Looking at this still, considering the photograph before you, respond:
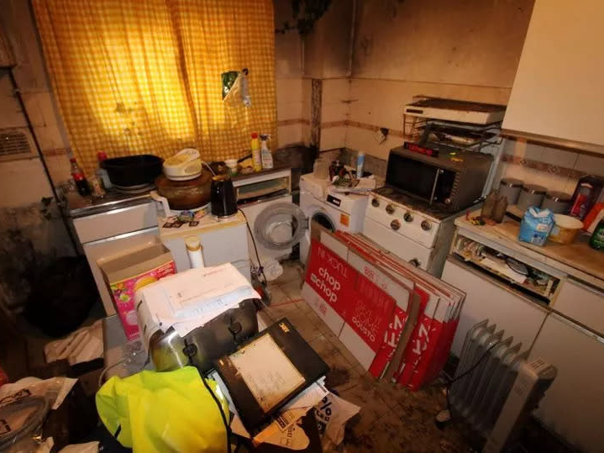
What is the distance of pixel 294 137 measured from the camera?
371 centimetres

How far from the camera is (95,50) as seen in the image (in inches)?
91.1

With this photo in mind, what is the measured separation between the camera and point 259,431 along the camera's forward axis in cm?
103

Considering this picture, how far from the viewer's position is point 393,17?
2.87 meters

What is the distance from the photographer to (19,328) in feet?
8.83

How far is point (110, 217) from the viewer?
2.44m

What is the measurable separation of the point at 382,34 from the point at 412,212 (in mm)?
1807

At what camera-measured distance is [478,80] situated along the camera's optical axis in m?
2.45

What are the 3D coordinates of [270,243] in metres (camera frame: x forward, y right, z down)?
(3.29, -0.33, 0.18)

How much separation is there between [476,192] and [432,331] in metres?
1.13

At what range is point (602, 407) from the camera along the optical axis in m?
1.77

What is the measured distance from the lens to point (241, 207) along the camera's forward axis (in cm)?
299

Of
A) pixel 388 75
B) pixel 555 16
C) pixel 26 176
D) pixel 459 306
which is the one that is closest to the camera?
pixel 555 16

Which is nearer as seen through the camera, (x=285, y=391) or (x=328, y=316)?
(x=285, y=391)

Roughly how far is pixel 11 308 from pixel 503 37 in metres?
4.62

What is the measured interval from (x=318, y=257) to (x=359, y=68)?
2.03 metres

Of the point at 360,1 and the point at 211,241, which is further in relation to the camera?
the point at 360,1

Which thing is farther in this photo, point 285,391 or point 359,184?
point 359,184

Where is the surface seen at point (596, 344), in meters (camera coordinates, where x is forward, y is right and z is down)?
(1.72, 1.55, 0.62)

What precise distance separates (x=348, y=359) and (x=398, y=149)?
69.0 inches

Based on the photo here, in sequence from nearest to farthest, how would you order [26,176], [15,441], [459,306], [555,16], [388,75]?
[15,441] < [555,16] < [459,306] < [26,176] < [388,75]

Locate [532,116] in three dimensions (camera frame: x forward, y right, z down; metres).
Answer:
(1.90, 1.35, -0.65)

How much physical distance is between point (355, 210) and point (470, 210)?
34.6 inches
